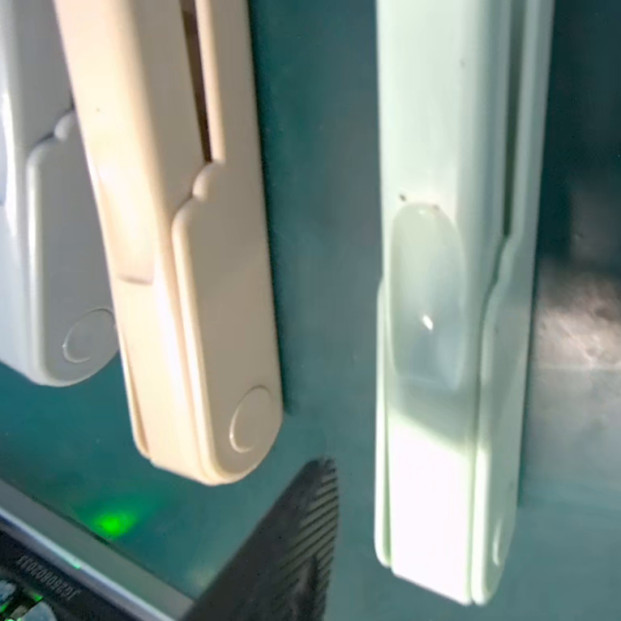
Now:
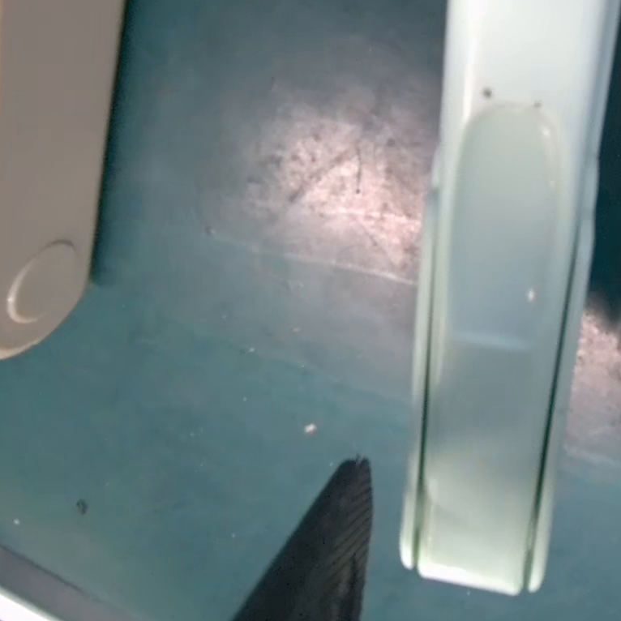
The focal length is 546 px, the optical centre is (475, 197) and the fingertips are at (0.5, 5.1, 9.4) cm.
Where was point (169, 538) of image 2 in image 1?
out of view
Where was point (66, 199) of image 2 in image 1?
[256, 354]
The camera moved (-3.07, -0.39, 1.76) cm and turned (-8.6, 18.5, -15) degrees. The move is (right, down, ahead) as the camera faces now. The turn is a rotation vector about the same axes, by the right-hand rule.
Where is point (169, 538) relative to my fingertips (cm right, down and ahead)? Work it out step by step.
Match in image 1: out of view, so can't triangulate
Depth by eye ≈ 14.6 cm
Right of the camera ≈ -8.2 cm
Down from the camera ≈ 8.5 cm
From the fingertips = (right, down, depth) − fingertips = (-8.2, 8.5, 14.6) − (0.5, 5.1, 9.4) = (-8.7, 3.4, 5.2) cm
Between the fingers? no
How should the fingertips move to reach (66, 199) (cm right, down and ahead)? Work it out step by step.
Match in image 1: (256, 354)
Lens distortion: small
Corrected for the turn = (256, 354) rotated by (8.6, -18.5, 15) degrees = (-9, 194)
Disparity in x = -9 − 66 = -75 px
Pixels from centre = -9 − 475 = -484 px
Depth = (focal length × move right − pixels from centre × move ahead) ÷ disparity = (546 × (-3.07) − (-484) × 1.76) ÷ (-75) = (-1676.22 − (-851.84)) ÷ (-75) = -824.38 ÷ (-75) = 11.0 cm
Right of the camera = (x − centre x) × depth ÷ focal length = (66 − 475) × 11.0 ÷ 546 = -8.2 cm
Down from the camera = (y − centre y) × depth ÷ focal length = (199 − 197) × 11.0 ÷ 546 = 0.0 cm
From the fingertips = (right, down, depth) − fingertips = (-8.2, 0.0, 11.0) − (0.5, 5.1, 9.4) = (-8.7, -5.1, 1.6) cm
Between the fingers? no
